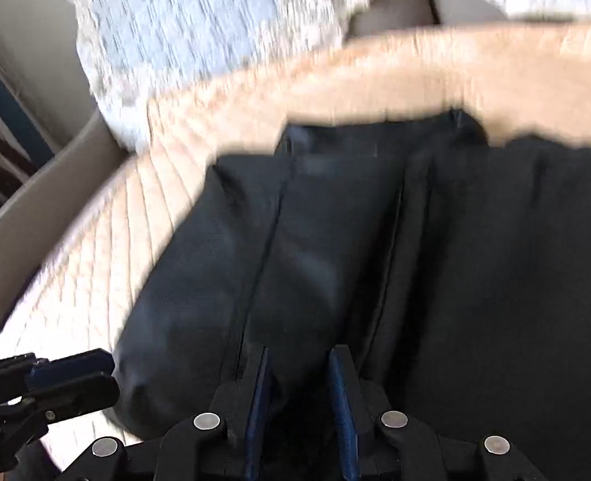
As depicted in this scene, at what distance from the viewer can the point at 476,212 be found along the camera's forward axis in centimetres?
17.3

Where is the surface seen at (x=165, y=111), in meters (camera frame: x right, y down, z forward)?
(-0.235, -0.237, 0.552)

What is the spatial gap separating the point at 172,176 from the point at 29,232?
38.5 centimetres

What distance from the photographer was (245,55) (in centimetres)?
49.1

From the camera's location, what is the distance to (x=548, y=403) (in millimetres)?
99

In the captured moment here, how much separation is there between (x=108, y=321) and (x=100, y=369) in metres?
0.130

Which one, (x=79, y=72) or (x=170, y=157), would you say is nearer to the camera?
(x=170, y=157)

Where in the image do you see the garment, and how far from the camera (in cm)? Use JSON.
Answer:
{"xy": [519, 315], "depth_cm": 13.0}

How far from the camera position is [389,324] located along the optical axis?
0.458 feet

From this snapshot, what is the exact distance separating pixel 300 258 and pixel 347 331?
0.042 m

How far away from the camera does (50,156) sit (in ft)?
3.866

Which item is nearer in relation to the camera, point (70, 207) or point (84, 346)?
point (84, 346)

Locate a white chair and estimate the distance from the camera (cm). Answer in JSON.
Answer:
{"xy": [25, 243], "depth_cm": 51.9}

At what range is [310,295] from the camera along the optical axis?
15.0 centimetres

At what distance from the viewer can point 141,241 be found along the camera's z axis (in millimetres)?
346

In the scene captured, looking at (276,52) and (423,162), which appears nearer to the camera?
(423,162)

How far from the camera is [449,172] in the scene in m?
0.199

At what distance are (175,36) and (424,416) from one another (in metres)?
0.656

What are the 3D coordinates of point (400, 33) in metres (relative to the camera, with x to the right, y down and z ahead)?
(0.148, -0.302, 0.405)
